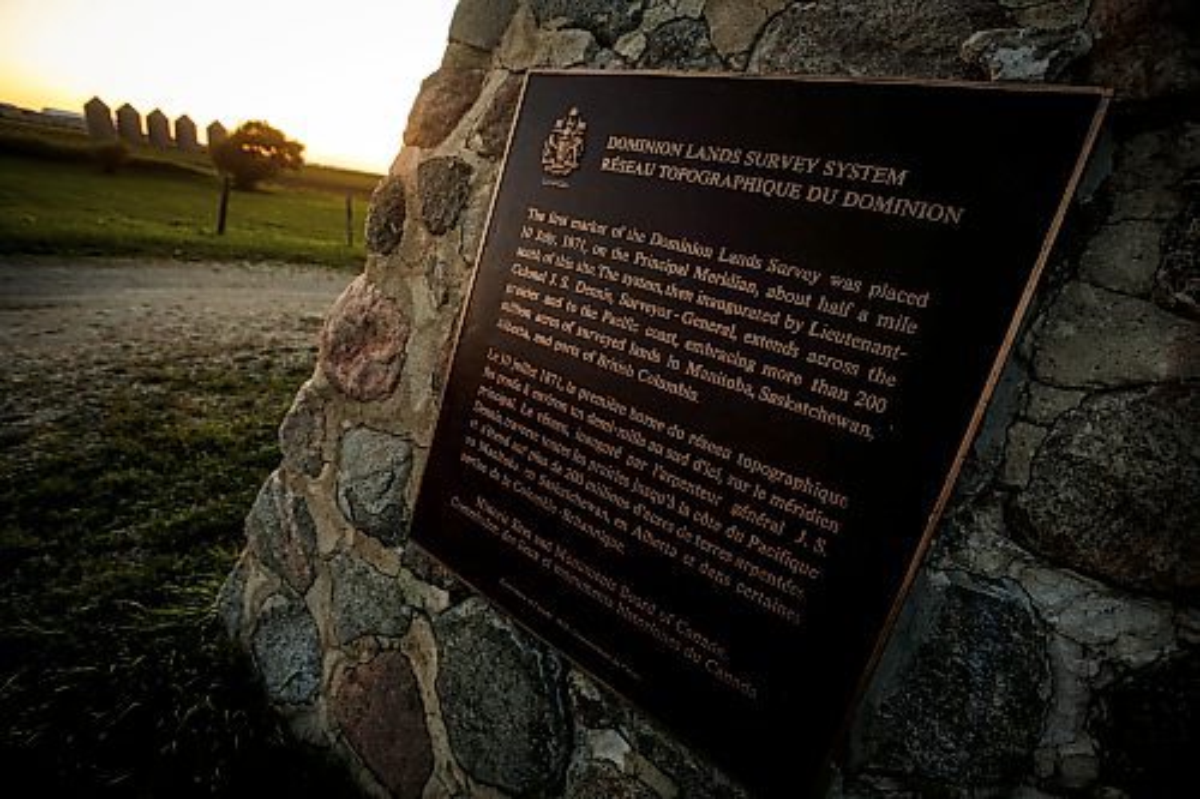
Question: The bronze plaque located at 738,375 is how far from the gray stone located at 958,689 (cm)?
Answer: 37.5 cm

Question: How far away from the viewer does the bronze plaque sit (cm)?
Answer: 87.8 cm

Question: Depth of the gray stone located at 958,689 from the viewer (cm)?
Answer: 79.0 cm

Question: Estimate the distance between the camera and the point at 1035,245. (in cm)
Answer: 72.1 cm

